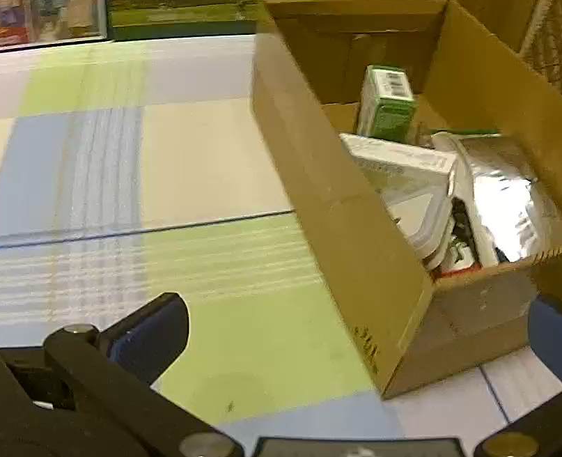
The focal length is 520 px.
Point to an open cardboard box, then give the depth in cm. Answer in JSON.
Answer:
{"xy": [357, 214], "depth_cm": 30.9}

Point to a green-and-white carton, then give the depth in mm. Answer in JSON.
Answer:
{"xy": [388, 99], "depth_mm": 373}

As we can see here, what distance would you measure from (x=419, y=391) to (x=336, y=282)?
9.9cm

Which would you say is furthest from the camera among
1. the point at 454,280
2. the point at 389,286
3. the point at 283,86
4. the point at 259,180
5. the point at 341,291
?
the point at 259,180

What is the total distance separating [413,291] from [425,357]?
0.218 ft

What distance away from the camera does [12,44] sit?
1.900 ft

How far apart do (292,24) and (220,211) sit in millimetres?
192

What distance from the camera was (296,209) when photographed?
0.443 meters

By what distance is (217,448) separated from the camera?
0.212 feet

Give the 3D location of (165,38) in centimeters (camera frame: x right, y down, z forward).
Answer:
(-15.6, -24.0, 63.2)

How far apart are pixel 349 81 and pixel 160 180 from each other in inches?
9.07

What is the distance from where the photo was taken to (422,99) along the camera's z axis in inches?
23.11

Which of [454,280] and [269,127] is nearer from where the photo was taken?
[454,280]

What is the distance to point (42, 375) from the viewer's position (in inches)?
3.46

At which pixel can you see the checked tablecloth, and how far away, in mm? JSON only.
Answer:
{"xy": [37, 173], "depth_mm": 455}

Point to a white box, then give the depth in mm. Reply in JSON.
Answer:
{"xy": [399, 162], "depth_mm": 362}

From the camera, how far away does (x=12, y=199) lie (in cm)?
43.1

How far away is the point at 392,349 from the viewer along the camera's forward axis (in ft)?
0.979

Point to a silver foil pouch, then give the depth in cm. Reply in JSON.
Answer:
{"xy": [507, 194], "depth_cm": 40.2}

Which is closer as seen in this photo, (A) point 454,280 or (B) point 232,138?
(A) point 454,280

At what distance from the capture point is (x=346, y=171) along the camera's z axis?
312mm

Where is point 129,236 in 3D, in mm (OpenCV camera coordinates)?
(-126, 8, 419)
